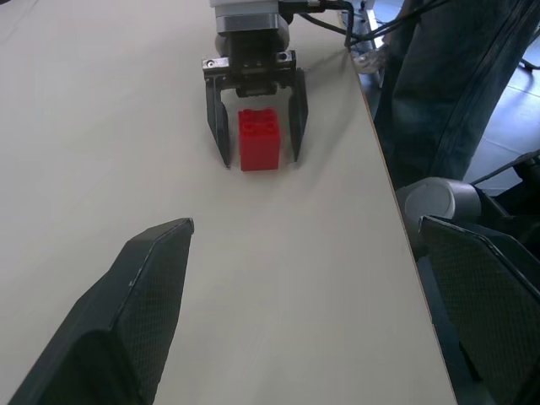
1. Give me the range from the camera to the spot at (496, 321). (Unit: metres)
around 0.069 metres
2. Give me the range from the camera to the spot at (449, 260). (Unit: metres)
around 0.087 metres
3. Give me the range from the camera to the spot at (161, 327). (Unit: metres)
around 0.074 metres
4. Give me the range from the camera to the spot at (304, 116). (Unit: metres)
around 0.290 metres
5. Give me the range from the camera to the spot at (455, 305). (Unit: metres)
around 0.084 metres
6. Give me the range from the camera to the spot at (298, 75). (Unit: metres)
around 0.285 metres
